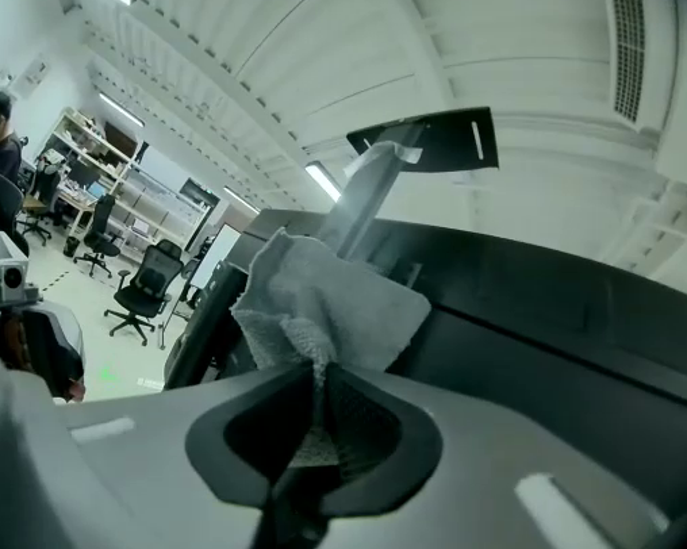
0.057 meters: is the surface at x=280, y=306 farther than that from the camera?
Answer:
yes
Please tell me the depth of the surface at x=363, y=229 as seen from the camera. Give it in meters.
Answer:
approximately 0.217 meters
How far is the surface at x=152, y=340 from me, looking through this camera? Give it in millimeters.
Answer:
approximately 1770 millimeters
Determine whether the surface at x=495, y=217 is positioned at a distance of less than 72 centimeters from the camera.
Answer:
no
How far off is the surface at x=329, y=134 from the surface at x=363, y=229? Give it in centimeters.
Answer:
approximately 203.0 centimeters
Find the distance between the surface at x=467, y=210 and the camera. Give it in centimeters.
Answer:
approximately 164.0 centimeters
